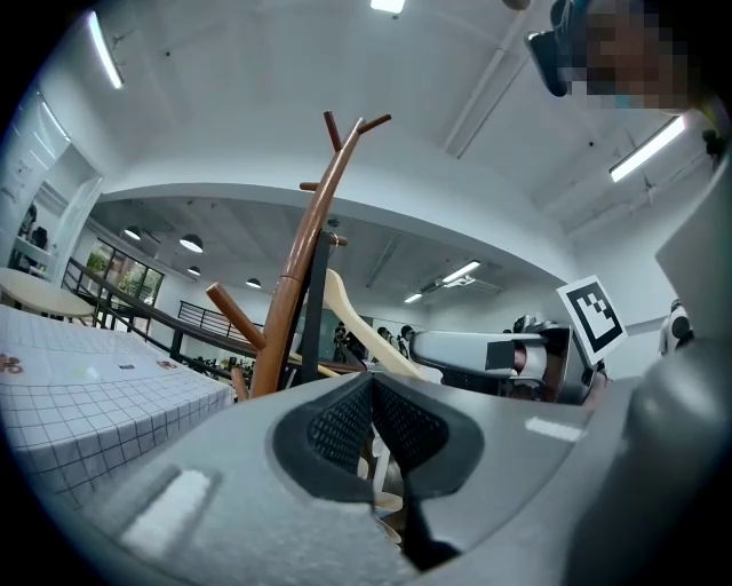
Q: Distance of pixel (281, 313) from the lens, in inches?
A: I'd say 7.7 in.
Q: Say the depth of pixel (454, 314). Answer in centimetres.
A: About 503.6 cm from the camera.
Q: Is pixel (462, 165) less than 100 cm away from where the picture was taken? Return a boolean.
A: False
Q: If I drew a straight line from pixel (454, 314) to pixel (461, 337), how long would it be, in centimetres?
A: 564.3 cm or so.
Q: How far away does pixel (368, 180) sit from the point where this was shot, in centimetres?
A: That's 134.6 cm.
